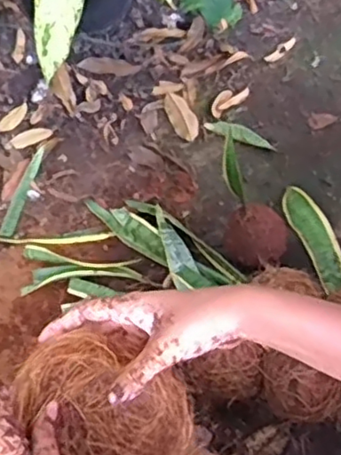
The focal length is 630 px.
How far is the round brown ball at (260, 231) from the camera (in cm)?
99.6
